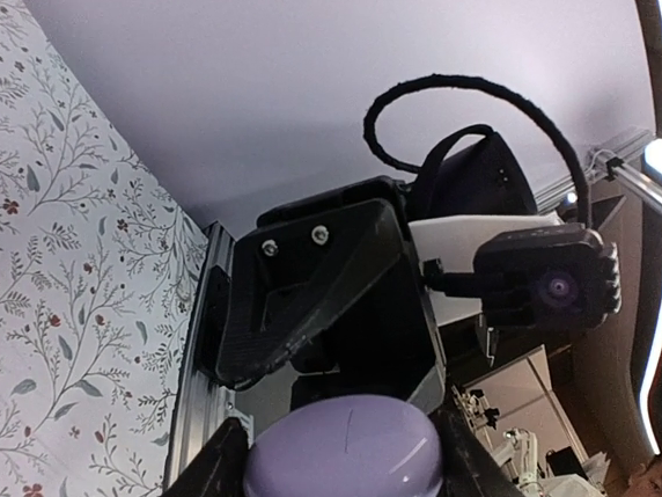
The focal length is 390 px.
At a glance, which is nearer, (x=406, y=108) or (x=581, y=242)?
(x=581, y=242)

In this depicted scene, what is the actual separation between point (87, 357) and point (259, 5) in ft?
1.634

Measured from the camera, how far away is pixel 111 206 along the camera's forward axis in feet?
1.427

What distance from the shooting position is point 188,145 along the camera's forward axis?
596 millimetres

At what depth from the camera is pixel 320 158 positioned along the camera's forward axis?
25.20 inches

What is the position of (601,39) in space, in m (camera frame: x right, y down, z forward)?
(0.500, -0.383, 0.541)

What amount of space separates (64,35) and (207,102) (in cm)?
27.0

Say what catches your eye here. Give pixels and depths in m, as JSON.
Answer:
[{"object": "case", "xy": [344, 457], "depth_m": 0.074}]

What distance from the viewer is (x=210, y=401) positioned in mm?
436

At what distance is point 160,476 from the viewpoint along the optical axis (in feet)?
1.005

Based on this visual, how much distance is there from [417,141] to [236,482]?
63.4 centimetres

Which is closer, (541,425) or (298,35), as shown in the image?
(298,35)

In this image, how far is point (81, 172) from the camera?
40.4cm

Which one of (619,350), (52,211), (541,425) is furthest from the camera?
(619,350)

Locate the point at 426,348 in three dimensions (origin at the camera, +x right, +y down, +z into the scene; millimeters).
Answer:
(40, 42, 160)

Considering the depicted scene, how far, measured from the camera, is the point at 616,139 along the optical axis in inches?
26.24

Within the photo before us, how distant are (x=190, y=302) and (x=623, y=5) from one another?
89.9 centimetres

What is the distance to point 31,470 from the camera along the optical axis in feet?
0.649
